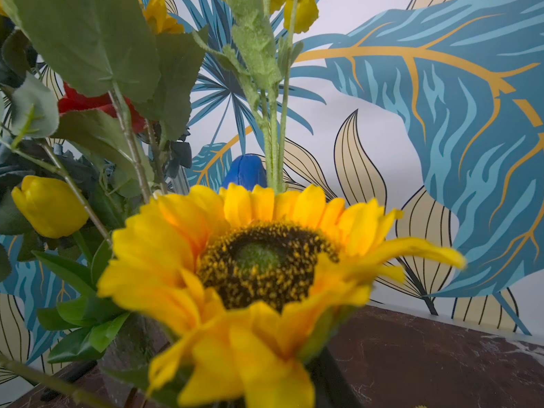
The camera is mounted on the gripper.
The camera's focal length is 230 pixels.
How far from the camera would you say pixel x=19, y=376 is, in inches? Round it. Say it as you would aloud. Nineteen inches.
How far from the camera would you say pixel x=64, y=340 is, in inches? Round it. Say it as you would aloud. Eight inches.
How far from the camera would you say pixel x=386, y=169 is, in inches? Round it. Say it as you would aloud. Sixteen inches.
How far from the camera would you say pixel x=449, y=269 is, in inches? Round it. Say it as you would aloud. Fifteen inches.
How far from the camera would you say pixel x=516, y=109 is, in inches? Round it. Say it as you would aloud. Twelve inches.
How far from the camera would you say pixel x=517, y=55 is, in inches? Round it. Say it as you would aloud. Eleven inches.
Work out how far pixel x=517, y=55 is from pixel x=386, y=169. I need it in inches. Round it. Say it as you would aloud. Eight inches.
